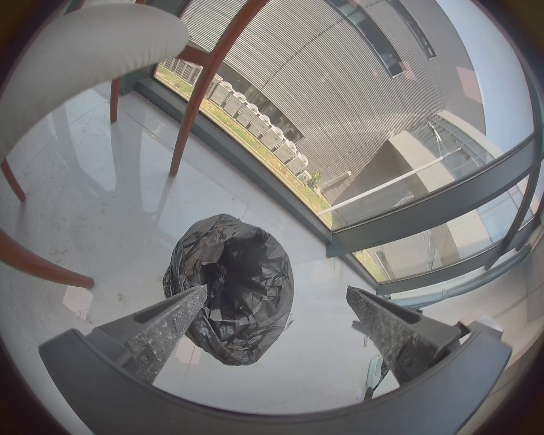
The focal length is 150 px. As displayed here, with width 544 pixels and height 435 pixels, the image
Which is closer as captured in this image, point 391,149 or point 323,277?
point 391,149

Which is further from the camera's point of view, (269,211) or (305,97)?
(269,211)

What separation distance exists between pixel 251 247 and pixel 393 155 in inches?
27.63

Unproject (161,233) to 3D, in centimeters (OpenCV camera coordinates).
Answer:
(-32.2, 4.7, 36.3)

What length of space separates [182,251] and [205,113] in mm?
642

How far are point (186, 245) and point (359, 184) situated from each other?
773mm

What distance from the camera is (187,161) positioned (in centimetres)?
49.1

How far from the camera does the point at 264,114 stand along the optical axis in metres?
0.519

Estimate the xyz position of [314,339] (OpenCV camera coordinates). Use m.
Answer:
(0.222, 0.645, 0.620)

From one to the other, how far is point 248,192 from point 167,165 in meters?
0.355

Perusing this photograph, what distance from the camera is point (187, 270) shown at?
0.189 meters

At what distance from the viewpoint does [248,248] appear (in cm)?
32.4

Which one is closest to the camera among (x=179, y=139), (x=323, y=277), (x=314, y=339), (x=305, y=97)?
(x=179, y=139)

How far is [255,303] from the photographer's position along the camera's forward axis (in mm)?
225

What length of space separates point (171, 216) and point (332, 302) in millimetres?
1000

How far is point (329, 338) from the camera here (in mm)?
703

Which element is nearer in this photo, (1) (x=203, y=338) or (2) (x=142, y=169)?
(1) (x=203, y=338)

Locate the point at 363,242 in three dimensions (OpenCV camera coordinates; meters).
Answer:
(0.555, 0.153, 0.795)

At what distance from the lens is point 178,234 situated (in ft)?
1.307

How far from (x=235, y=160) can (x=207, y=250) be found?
0.514 m

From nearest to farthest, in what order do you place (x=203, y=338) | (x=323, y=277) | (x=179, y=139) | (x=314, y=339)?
1. (x=203, y=338)
2. (x=179, y=139)
3. (x=314, y=339)
4. (x=323, y=277)

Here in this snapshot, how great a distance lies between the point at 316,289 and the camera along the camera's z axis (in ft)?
2.503

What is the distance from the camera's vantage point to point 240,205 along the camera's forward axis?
60.7 cm
